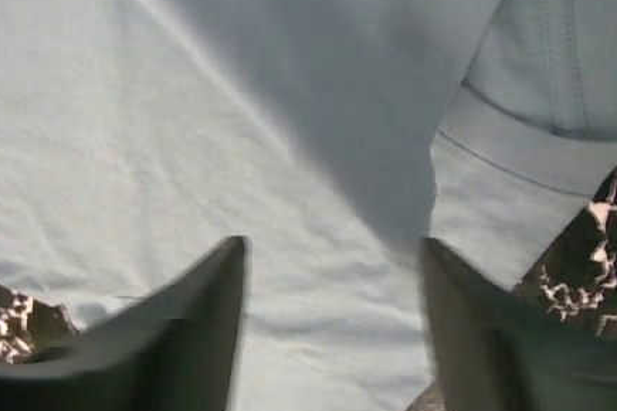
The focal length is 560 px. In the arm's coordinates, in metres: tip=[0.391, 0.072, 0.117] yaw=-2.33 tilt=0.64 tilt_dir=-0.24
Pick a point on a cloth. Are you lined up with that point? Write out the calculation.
Cloth: at (160, 43)
Going straight down, the gripper lands at: (413, 153)
Error right in the picture ≈ -0.128 m
Error up in the picture ≈ 0.043 m
Picture right, in the arm's axes = (cos(yaw), sin(yaw)) = (cos(-2.33), sin(-2.33)) = (-0.688, -0.725)
Picture up, in the arm's axes = (-sin(yaw), cos(yaw)) = (0.725, -0.688)
Move = error right × picture right + error up × picture up = -0.128 × (-0.688, -0.725) + 0.043 × (0.725, -0.688) = (0.119, 0.063) m
Goal = tip + move = (0.391, 0.072) + (0.119, 0.063) = (0.510, 0.135) m
Distance to move = √(0.119² + 0.063²) = 0.135 m
Lined up (within 0.02 m)? 0.135 ≥ 0.02, so no
